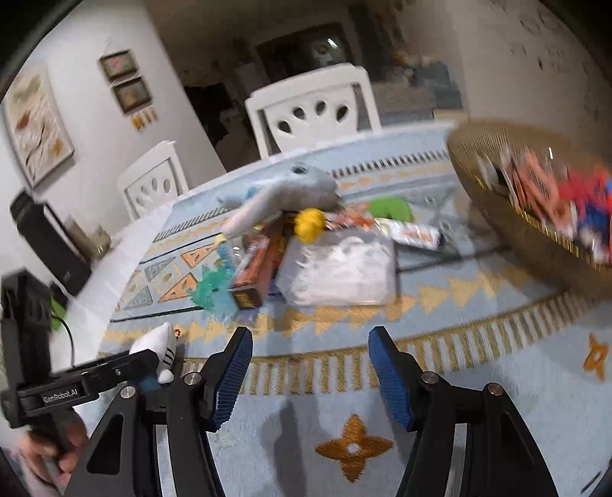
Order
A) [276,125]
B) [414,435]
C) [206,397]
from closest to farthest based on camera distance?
[206,397]
[414,435]
[276,125]

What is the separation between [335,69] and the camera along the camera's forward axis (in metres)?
0.458

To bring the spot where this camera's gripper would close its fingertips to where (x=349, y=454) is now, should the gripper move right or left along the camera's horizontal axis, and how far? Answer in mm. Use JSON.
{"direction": "right", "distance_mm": 22}

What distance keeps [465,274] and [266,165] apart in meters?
0.435

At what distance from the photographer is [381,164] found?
0.307 meters

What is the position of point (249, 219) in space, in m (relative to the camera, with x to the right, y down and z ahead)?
(-0.050, -0.044, 0.194)

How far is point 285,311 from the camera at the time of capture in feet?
0.625

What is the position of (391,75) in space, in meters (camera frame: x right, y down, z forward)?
(1.035, -2.426, 2.054)

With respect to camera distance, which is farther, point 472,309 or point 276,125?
point 276,125

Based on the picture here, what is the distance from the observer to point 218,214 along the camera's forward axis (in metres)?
0.364

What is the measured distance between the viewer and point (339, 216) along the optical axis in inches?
8.54

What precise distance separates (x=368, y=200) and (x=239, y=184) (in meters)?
0.268

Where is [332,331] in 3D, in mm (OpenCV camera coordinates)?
(17, 43, 165)

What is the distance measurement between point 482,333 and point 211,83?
176.45 inches

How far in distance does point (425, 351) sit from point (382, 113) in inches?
74.42

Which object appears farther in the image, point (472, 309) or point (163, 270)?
point (163, 270)

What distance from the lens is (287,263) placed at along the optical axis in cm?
19.3

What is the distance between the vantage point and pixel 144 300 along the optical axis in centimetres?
27.8

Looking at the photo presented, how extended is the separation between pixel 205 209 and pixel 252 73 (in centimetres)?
508.5

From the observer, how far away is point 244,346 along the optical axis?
10.5cm

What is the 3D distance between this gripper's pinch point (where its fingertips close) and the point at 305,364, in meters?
0.037

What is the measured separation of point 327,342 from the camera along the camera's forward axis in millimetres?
161

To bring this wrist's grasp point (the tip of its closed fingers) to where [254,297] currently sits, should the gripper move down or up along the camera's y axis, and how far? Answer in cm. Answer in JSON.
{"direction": "up", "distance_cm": 2.0}

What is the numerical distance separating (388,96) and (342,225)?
5.962 feet

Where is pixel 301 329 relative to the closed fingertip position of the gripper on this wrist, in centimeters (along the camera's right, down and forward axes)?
(-0.6, 0.7, 4.5)

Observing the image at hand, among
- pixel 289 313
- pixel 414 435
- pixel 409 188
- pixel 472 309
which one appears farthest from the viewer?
pixel 409 188

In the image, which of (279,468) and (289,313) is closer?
(279,468)
